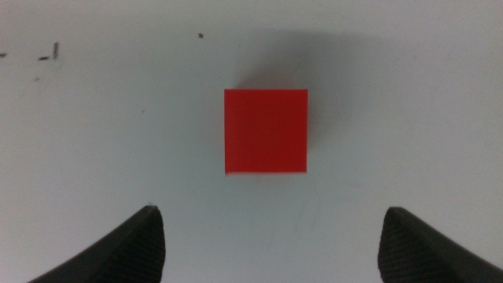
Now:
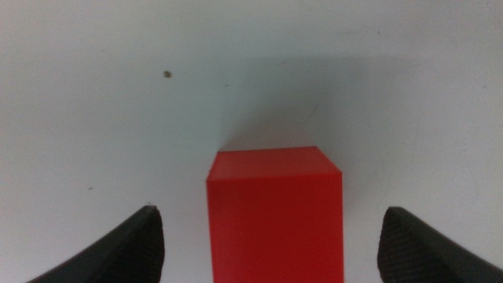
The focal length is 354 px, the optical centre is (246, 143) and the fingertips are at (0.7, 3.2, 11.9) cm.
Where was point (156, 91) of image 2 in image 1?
[192, 47]
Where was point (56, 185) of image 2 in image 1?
[120, 108]
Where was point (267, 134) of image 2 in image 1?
[265, 82]
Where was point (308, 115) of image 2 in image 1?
[293, 70]
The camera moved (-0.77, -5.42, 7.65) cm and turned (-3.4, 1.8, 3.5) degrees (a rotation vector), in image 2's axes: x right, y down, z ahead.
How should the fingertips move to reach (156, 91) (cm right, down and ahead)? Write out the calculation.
Same point in image 1: (192, 47)
Lens distortion: small
With the camera's turn undone = (192, 47) rotated by (3.4, -1.8, -3.5) degrees = (173, 27)
Shift in y = 27 − 91 = -64 px
Pixels from centre = 27 − 143 = -116 px
Depth = (focal length × move down − pixels from centre × move ahead) / shift = (354 × (-5.42) − (-116) × 7.65) / (-64) = (-1918.68 − (-887.4)) / (-64) = -1031.28 / (-64) = 16.1 cm
Right of the camera = (x − centre x) × depth / focal length = (156 − 246) × 16.1 / 354 = -4.1 cm
Down from the camera = (y − centre y) × depth / focal length = (91 − 143) × 16.1 / 354 = -2.4 cm
Offset = (right, down, depth) − fingertips = (-4.1, -2.4, 16.1) − (0.7, 3.2, 11.9) = (-4.8, -5.6, 4.2) cm
Between the fingers? no
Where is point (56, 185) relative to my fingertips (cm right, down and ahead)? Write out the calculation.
Same point in image 1: (120, 108)
Lens distortion: small
With the camera's turn undone = (120, 108) rotated by (3.4, -1.8, -3.5) degrees = (104, 94)
Shift in y = 94 − 185 = -91 px
Pixels from centre = 94 − 143 = -49 px
Depth = (focal length × move down − pixels from centre × move ahead) / shift = (354 × (-5.42) − (-49) × 7.65) / (-91) = (-1918.68 − (-374.85)) / (-91) = -1543.83 / (-91) = 17.0 cm
Right of the camera = (x − centre x) × depth / focal length = (56 − 246) × 17.0 / 354 = -9.1 cm
Down from the camera = (y − centre y) × depth / focal length = (185 − 143) × 17.0 / 354 = 2.0 cm
Offset = (right, down, depth) − fingertips = (-9.1, 2.0, 17.0) − (0.7, 3.2, 11.9) = (-9.8, -1.2, 5.1) cm
Between the fingers? no
